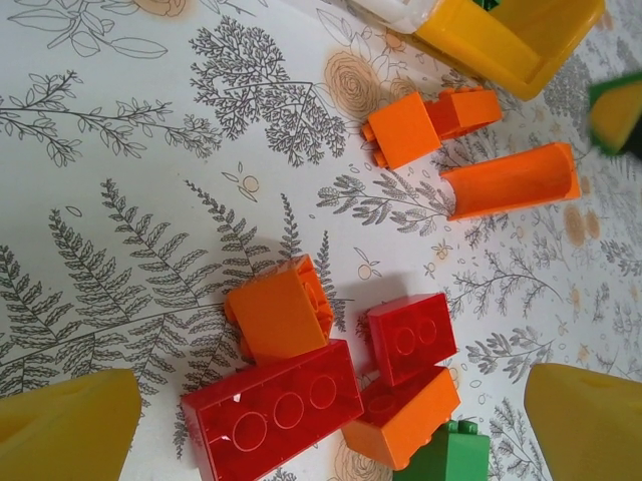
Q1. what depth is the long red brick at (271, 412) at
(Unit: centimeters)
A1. 13.9 cm

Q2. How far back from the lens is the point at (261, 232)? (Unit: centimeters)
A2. 17.2 cm

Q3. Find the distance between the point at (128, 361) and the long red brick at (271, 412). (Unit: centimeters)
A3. 5.3 cm

